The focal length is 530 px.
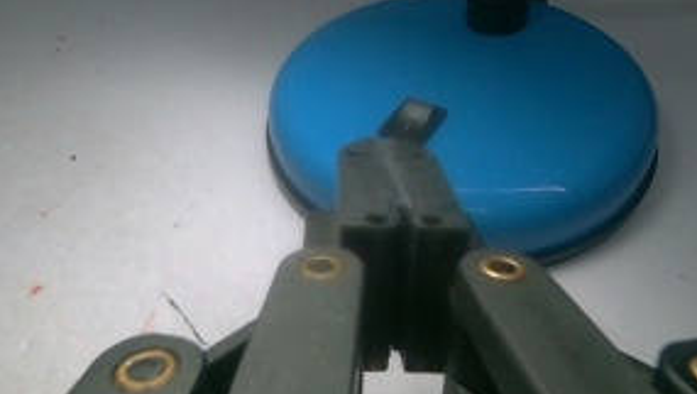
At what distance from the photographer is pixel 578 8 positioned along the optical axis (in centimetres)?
26.7

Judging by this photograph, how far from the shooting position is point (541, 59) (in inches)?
7.65

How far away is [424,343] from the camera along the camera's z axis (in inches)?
3.19

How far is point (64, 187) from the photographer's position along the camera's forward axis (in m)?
0.20

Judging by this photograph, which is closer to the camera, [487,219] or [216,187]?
[487,219]

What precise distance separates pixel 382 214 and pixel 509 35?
153 mm

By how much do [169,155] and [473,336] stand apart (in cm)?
17.0

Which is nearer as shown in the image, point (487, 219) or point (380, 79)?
point (487, 219)

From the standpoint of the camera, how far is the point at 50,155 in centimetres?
21.5

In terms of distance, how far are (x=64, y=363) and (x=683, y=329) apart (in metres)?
0.17

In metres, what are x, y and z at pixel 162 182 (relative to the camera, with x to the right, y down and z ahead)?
(-0.070, -0.006, 0.200)

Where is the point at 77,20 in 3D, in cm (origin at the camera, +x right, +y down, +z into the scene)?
(-15.4, -10.0, 29.3)

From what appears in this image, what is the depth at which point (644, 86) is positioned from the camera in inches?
7.19

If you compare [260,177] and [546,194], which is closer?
[546,194]

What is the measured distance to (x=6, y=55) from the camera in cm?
27.3

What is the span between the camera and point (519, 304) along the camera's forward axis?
6.4cm

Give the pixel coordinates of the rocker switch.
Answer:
(412, 121)

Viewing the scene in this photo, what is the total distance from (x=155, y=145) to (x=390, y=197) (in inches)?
6.14
